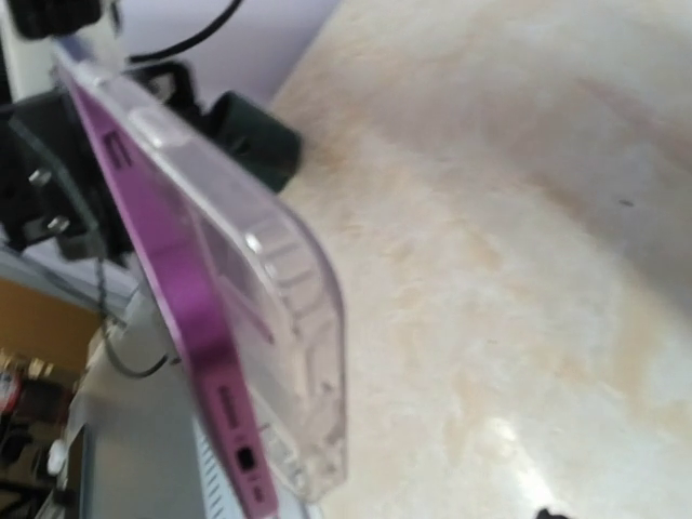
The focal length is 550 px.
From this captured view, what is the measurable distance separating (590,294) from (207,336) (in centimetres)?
21.8

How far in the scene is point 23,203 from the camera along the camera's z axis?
21.3 cm

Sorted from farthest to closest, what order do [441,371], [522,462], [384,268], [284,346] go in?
[384,268] → [441,371] → [522,462] → [284,346]

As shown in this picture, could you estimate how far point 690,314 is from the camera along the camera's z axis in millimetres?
204

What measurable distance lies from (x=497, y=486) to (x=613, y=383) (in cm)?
7.3

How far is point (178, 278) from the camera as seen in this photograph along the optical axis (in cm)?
7.5

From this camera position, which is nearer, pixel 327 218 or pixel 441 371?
pixel 441 371

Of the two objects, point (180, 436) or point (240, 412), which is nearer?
point (240, 412)

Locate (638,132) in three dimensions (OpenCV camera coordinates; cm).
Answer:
(15.0, -6.4, 25.4)

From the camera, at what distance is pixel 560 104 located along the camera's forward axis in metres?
0.302

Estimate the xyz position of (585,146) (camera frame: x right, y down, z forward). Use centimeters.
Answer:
(13.1, -6.1, 27.8)

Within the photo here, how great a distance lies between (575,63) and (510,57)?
57 millimetres

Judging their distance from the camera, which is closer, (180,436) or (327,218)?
(327,218)

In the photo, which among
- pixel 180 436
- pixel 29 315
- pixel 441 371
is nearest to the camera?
pixel 441 371

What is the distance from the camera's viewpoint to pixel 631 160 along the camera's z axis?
9.93 inches

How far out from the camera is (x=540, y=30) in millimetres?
337

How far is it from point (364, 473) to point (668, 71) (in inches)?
10.98

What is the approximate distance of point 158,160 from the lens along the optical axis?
3.62 inches

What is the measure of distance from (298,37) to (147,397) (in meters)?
0.485

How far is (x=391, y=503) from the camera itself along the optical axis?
11.43 inches

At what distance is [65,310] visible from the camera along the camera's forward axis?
1561 millimetres

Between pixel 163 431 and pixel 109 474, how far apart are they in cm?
16.4

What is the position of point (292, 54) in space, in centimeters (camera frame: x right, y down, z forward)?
(-6.3, -26.6, 68.7)
